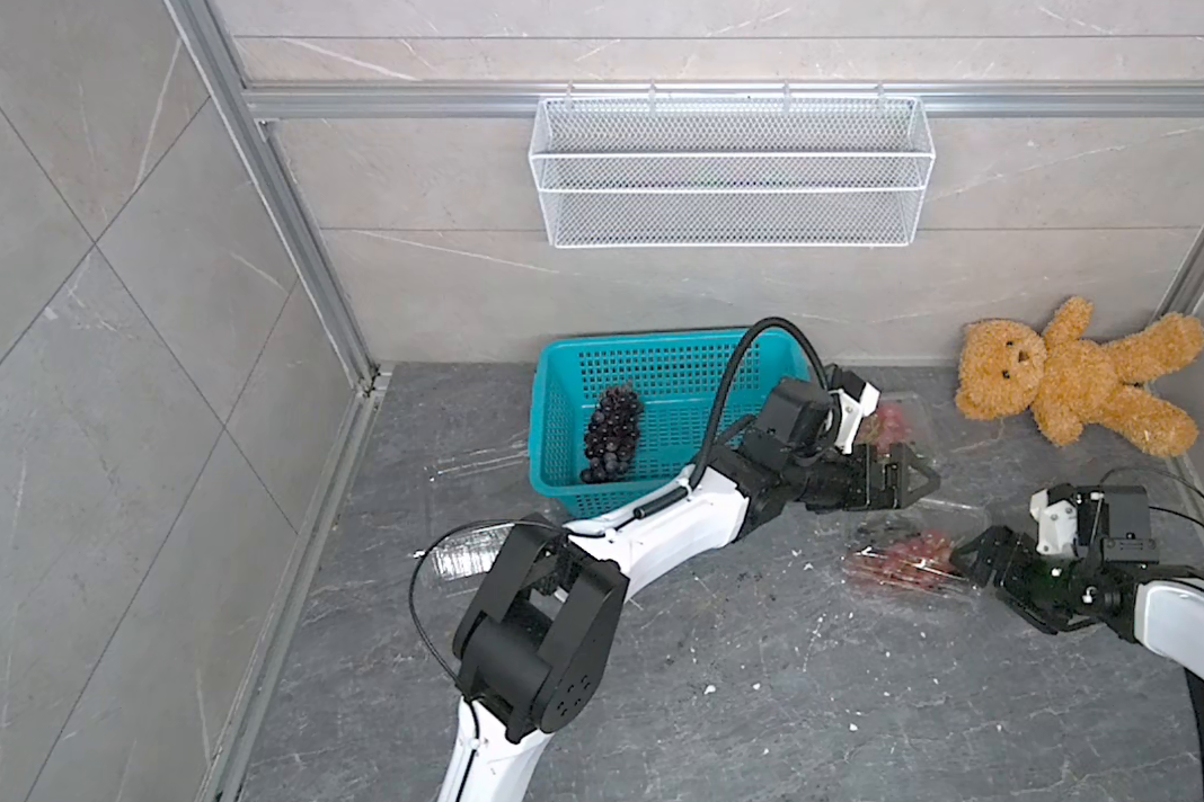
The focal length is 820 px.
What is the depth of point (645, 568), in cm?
60.4
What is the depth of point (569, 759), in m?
0.868
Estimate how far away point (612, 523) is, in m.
0.609
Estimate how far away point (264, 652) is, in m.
1.002
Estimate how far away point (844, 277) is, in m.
1.155
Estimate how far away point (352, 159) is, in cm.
100.8
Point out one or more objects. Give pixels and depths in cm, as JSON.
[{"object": "white wire mesh shelf", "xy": [605, 183], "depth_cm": 90.0}, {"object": "brown teddy bear", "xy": [1061, 372], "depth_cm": 112.7}]
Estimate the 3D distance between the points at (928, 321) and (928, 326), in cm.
0.7
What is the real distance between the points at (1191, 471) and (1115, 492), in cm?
53.5
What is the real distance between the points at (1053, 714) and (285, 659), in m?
0.873
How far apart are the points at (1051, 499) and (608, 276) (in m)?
0.638
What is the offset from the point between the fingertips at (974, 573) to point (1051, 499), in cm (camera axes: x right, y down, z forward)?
6.8, -8.9, -5.0
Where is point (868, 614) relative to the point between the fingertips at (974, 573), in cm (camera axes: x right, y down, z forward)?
-11.5, 5.5, 3.7
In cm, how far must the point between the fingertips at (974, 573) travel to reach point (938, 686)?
13.3
